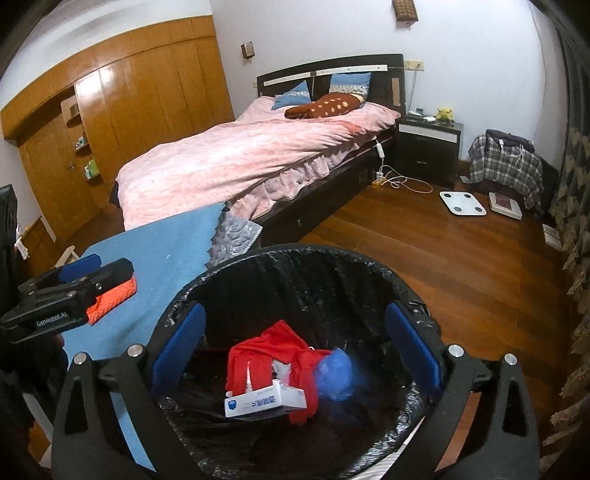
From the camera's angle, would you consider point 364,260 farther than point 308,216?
No

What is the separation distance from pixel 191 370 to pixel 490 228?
151.6cm

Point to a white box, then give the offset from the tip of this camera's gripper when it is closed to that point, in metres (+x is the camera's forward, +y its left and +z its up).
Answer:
(265, 402), offset (0.097, 0.039, -0.161)

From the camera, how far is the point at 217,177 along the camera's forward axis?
809mm

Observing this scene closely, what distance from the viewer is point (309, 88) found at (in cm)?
199.1

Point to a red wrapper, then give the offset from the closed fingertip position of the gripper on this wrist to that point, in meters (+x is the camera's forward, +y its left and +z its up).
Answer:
(272, 354), offset (0.207, 0.039, -0.146)

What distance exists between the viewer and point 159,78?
2099 millimetres

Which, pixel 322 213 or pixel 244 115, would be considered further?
pixel 244 115

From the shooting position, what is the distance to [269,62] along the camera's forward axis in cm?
215.2

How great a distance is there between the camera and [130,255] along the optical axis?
458 millimetres

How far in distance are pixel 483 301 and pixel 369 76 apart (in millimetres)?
1853

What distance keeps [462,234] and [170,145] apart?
7.393 feet

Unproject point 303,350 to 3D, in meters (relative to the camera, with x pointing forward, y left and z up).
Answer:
(0.325, -0.011, -0.169)

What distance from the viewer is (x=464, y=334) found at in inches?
23.84

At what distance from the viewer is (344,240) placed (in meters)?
1.134

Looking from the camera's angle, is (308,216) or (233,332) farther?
(308,216)

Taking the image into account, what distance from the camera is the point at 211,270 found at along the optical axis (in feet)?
1.100

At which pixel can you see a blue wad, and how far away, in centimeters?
(335, 373), 26.5 centimeters

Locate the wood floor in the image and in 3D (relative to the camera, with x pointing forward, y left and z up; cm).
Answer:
(443, 251), at (94.0, -72.0, -4.6)

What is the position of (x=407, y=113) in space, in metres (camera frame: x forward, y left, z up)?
(1.527, -0.949, 1.094)

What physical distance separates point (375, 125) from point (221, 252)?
1.404m

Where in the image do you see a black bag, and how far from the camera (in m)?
[295,281], 0.352 m
